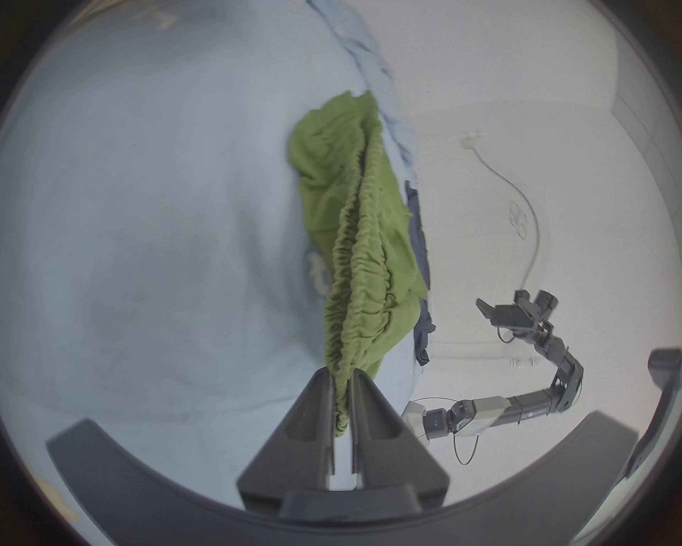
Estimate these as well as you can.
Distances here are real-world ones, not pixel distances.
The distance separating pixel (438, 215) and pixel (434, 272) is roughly 0.34 metres.
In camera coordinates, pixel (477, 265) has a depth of 0.79 metres.
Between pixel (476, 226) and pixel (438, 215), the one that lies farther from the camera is pixel (438, 215).
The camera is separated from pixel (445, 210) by 0.93 metres.
